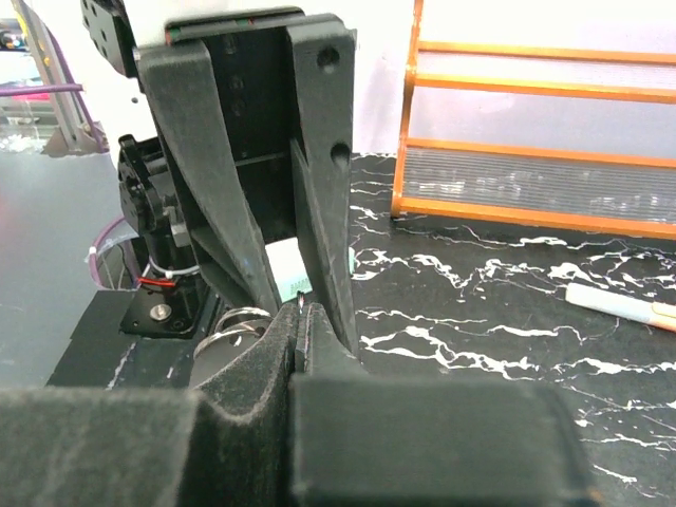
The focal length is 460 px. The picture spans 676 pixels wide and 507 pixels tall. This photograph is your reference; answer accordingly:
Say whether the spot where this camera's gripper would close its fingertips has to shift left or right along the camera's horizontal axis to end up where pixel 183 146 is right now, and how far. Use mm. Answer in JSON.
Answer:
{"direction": "left", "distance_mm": 39}

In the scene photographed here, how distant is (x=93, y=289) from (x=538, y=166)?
59.6 centimetres

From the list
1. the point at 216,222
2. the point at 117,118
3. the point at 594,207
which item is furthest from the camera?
the point at 594,207

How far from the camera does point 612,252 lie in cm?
52.2

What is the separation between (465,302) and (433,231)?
0.388ft

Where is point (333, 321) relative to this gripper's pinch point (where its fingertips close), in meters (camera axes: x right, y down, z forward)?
(0.010, 0.006, 0.017)

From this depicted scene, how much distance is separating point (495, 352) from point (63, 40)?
466 millimetres

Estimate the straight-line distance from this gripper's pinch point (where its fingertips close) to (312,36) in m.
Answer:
0.090

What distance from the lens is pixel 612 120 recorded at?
2.197ft

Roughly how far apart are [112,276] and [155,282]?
6.2 centimetres

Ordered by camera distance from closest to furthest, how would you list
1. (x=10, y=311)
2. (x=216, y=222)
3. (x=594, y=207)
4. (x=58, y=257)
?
1. (x=216, y=222)
2. (x=10, y=311)
3. (x=58, y=257)
4. (x=594, y=207)

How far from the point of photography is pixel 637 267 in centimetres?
50.4

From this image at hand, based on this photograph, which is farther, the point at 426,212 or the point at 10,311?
the point at 426,212

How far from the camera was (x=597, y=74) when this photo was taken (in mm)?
613

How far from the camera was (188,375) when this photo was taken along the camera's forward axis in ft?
1.273

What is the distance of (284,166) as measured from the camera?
0.188m

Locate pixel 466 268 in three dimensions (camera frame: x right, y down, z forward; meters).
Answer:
(0.138, 0.017, 0.496)

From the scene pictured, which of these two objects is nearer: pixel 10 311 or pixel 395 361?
pixel 395 361

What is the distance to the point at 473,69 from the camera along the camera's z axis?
0.598 metres

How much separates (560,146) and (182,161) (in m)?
0.681

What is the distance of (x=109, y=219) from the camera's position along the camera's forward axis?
0.558 m

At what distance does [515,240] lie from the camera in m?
0.538

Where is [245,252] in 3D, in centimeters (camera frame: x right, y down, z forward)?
(-3.2, 0.0, 15.8)

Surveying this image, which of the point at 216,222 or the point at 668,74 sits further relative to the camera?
the point at 668,74

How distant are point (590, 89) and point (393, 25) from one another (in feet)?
0.872

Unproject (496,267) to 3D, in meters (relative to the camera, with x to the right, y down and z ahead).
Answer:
(0.171, 0.016, 0.499)

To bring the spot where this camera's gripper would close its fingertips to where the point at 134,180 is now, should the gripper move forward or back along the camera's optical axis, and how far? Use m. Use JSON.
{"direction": "forward", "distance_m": 0.229}
